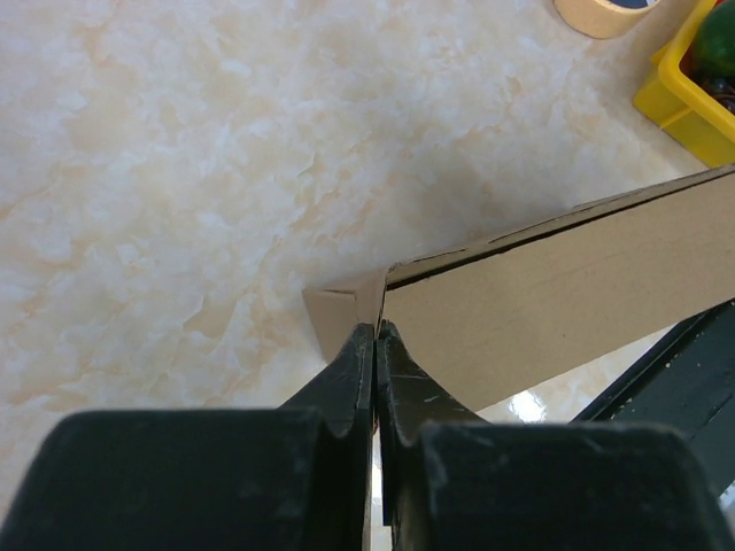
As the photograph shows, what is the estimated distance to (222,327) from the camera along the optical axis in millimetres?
342

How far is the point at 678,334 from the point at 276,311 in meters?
0.374

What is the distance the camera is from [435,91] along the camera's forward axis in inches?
16.27

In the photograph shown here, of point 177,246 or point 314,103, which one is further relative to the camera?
point 314,103

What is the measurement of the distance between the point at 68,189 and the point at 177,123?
9.6cm

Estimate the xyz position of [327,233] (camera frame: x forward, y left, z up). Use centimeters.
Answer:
(37.1, 3.7, 3.5)

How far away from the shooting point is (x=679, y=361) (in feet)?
1.358

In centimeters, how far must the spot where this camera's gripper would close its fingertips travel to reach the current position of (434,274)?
5.0

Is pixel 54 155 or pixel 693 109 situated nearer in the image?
pixel 54 155

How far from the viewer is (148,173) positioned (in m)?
0.350

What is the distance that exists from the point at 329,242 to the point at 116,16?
0.256 meters

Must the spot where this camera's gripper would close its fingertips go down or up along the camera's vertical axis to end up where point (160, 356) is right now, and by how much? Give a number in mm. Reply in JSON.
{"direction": "down", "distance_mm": 40}

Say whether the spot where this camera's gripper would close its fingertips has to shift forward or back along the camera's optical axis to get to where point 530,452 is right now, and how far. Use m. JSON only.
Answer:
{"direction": "back", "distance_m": 0.117}

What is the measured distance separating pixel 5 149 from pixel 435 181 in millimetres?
338

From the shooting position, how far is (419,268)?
0.195 metres

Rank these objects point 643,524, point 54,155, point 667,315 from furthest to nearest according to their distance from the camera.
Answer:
point 54,155, point 667,315, point 643,524

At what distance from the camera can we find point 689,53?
0.403 metres

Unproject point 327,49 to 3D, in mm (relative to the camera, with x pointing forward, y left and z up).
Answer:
(399, 41, 202)

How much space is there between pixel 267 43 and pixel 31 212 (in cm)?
23.2

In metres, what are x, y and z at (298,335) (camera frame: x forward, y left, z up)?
(0.352, 0.059, -0.047)

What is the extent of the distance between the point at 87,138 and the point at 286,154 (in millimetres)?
153

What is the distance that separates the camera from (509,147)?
41.9 centimetres

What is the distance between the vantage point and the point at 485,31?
0.435 m

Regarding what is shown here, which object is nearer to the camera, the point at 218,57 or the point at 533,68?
the point at 218,57

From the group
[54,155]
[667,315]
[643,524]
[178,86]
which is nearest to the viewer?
[643,524]

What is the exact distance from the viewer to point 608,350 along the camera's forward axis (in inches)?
8.08

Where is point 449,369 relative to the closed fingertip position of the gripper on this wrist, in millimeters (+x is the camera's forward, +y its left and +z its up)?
(36, -31, -19)
